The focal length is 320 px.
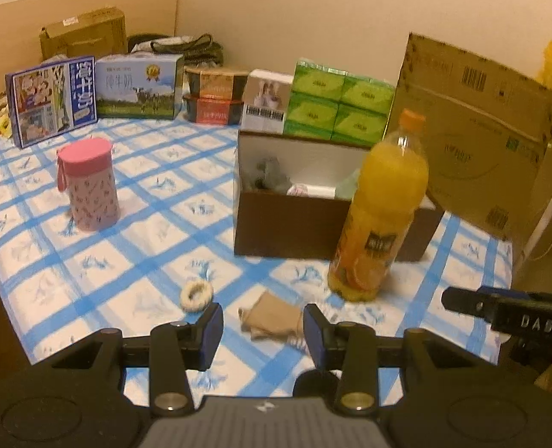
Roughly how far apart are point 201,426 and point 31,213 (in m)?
0.621

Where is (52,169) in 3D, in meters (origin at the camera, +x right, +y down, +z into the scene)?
(-0.527, -0.134, 0.612)

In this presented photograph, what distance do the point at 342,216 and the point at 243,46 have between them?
1430 mm

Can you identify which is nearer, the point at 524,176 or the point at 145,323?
the point at 145,323

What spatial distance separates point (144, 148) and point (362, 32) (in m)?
1.016

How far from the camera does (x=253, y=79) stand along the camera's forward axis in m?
0.832

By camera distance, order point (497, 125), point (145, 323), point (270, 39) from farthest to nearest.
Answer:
point (270, 39), point (497, 125), point (145, 323)

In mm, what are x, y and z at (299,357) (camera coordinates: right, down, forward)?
(30, 162, 364)

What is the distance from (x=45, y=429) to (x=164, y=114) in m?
1.025

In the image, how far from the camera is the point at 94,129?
0.826m

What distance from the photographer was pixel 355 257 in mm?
417

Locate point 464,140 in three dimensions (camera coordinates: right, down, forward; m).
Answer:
(0.445, -0.199, 0.640)

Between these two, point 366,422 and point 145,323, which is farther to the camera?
point 145,323

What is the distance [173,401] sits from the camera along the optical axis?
5.9cm

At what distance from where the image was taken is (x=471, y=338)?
0.410m

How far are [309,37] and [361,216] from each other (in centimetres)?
124.6

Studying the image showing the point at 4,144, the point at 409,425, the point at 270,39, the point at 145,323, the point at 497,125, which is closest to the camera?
the point at 409,425

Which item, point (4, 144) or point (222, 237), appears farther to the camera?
point (4, 144)

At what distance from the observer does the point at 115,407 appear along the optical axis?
52 mm

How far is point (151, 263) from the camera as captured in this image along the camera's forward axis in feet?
1.464

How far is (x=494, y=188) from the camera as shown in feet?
2.087

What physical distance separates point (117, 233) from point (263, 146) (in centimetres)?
33.5

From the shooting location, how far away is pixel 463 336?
416 millimetres
